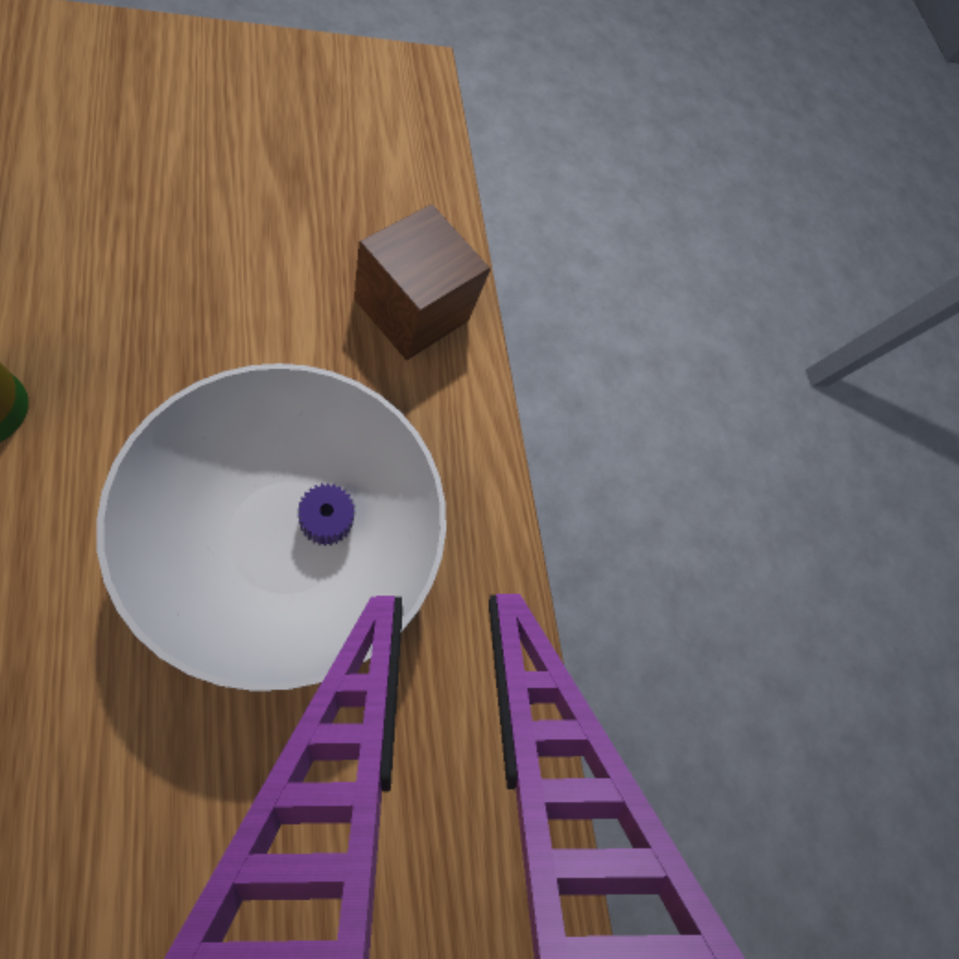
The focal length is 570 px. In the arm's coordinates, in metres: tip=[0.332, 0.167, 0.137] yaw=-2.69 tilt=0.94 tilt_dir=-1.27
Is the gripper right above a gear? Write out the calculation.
Gear: pixel (325, 504)
Where the gripper would land if it went straight down: (372, 642)
Gap right in the image ≈ -0.026 m
Gap up in the image ≈ 0.076 m
Image right, in the arm's axes = (cos(yaw), sin(yaw)) = (cos(-2.69), sin(-2.69)) = (-0.900, -0.436)
Image up, in the arm's axes = (-sin(yaw), cos(yaw)) = (0.436, -0.900)
Move = gap right * image right + gap up * image up = -0.026 * (-0.900, -0.436) + 0.076 * (0.436, -0.900) = (0.057, -0.057) m
Goal = tip + move = (0.332, 0.167) + (0.057, -0.057) = (0.389, 0.110) m
Length of the move = sqrt(0.057^2 + (-0.057)^2) = 0.081 m
Lined up (within 0.02 m)? 0.081 >= 0.02, so no
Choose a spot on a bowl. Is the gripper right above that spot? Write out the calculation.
Bowl: pixel (238, 535)
Where the gripper would land if it went straight down: (372, 642)
Gap right in the image ≈ -0.074 m
Gap up in the image ≈ 0.061 m
Image right, in the arm's axes = (cos(yaw), sin(yaw)) = (cos(-2.69), sin(-2.69)) = (-0.900, -0.436)
Image up, in the arm's axes = (-sin(yaw), cos(yaw)) = (0.436, -0.900)
Move = gap right * image right + gap up * image up = -0.074 * (-0.900, -0.436) + 0.061 * (0.436, -0.900) = (0.093, -0.023) m
Goal = tip + move = (0.332, 0.167) + (0.093, -0.023) = (0.425, 0.144) m
Length of the move = sqrt(0.093^2 + (-0.023)^2) = 0.096 m
Lined up (within 0.02 m)? 0.096 >= 0.02, so no
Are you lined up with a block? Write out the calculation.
Block: pixel (417, 281)
Where the gripper would land if it went straight down: (372, 642)
Gap right in the image ≈ 0.021 m
Gap up in the image ≈ 0.206 m
Image right, in the arm's axes = (cos(yaw), sin(yaw)) = (cos(-2.69), sin(-2.69)) = (-0.900, -0.436)
Image up, in the arm's axes = (-sin(yaw), cos(yaw)) = (0.436, -0.900)
Move = gap right * image right + gap up * image up = 0.021 * (-0.900, -0.436) + 0.206 * (0.436, -0.900) = (0.071, -0.195) m
Goal = tip + move = (0.332, 0.167) + (0.071, -0.195) = (0.403, -0.028) m
Length of the move = sqrt(0.071^2 + (-0.195)^2) = 0.208 m
Lined up (within 0.02 m)? 0.208 >= 0.02, so no
